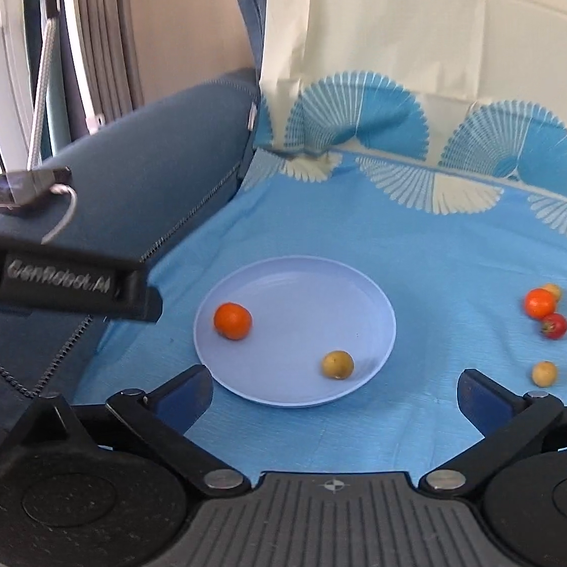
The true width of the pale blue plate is 19.1 cm.
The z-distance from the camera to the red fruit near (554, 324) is 35.7 cm.
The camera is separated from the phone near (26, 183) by 28.3 cm.
